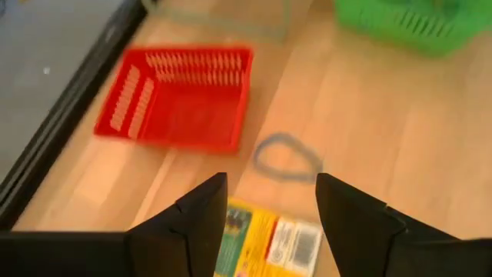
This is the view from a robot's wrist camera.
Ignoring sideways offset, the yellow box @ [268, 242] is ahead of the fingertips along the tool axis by 83 millimetres.
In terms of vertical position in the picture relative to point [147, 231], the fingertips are further up.
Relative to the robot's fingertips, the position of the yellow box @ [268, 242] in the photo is lower.
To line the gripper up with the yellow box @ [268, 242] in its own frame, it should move 8 millimetres right and 108 millimetres down.
